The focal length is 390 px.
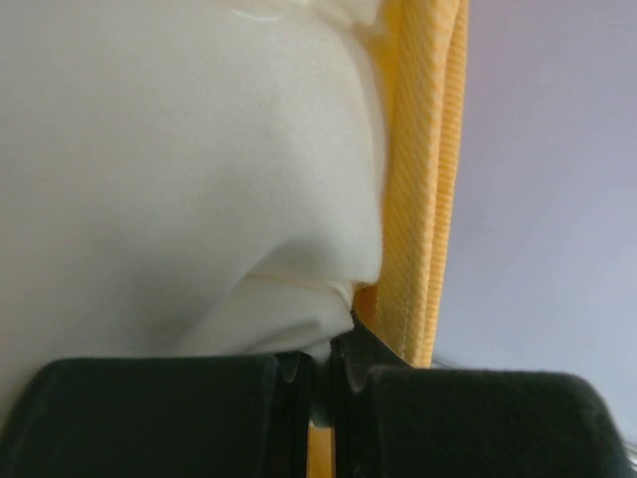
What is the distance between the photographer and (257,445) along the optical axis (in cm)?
3.5

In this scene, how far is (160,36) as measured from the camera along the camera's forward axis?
0.09 meters

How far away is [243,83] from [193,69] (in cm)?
1.2

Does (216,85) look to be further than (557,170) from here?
No

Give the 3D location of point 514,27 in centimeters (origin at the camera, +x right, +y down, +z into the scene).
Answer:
(21.5, -24.4, 43.5)

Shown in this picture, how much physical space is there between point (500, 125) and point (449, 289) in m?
0.30

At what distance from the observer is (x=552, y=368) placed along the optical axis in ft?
2.27

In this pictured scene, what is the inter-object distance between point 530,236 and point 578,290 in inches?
4.69

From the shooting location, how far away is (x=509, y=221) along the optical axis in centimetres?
56.9

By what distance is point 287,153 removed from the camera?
0.314ft

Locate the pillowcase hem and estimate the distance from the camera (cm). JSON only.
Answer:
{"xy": [423, 179], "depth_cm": 12.2}

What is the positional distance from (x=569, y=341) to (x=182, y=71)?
2.425 ft

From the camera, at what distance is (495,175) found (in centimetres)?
53.9

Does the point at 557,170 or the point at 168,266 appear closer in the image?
the point at 168,266

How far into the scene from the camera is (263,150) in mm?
94

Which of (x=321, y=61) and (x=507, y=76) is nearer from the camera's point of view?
(x=321, y=61)

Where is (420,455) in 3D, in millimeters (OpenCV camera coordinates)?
(7, 16, 29)

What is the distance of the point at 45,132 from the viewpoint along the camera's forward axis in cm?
8.1
